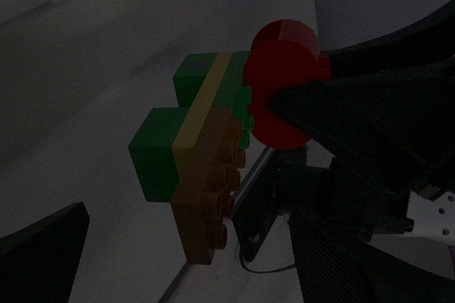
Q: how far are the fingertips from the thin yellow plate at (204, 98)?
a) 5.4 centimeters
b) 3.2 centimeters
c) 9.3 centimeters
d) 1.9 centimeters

a

